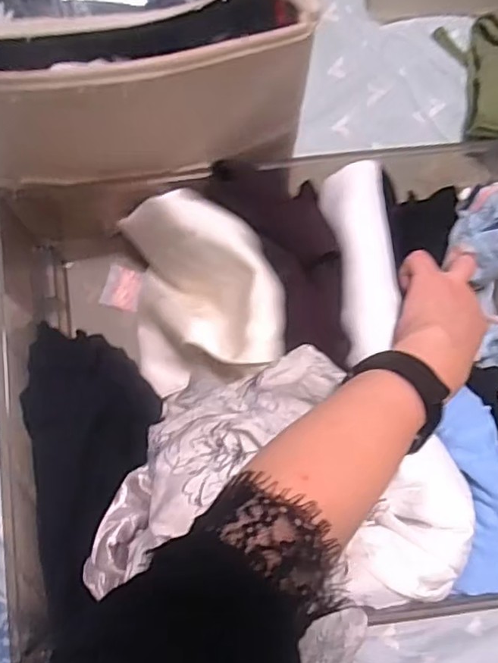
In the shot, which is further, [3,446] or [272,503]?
[3,446]

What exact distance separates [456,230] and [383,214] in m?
0.063

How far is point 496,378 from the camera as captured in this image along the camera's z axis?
0.473 meters

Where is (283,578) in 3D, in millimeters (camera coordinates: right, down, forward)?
(14, 100, 224)

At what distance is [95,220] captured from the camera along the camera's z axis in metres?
0.581

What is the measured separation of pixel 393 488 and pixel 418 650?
0.572 feet

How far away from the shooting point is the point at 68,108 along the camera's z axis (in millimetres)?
395

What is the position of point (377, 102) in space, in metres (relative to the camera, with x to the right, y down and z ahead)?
(0.128, -0.224, 0.628)

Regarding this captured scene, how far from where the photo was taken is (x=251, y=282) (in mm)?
470

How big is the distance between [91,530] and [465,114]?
21.48 inches

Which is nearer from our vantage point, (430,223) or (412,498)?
(412,498)

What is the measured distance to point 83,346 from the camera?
506mm

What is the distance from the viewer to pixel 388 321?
1.518 ft

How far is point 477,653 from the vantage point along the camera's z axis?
0.514 metres

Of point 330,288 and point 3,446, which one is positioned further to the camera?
point 330,288

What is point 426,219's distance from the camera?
508mm

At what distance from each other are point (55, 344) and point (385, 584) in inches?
12.86

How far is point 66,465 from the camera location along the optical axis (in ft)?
1.463

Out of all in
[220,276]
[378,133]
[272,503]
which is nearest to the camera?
[272,503]

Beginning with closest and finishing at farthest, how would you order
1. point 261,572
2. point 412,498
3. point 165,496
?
1. point 261,572
2. point 165,496
3. point 412,498

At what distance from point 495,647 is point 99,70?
1.858ft

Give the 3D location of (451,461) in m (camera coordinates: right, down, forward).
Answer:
(0.157, 0.102, 0.450)

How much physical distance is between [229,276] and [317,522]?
10.60 inches
